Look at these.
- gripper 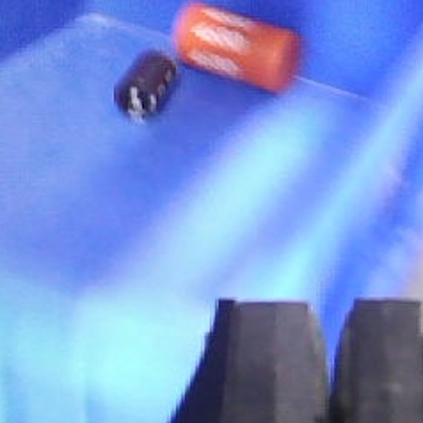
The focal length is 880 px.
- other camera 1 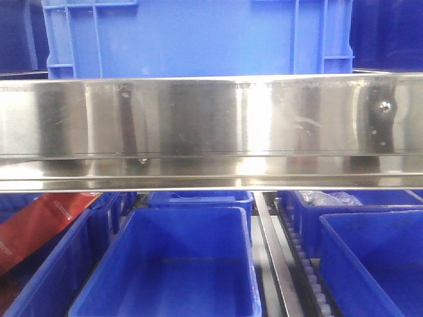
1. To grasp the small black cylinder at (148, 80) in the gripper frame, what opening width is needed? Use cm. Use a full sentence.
Measured across, the small black cylinder at (148, 80) in the gripper frame comes to 3.0 cm.
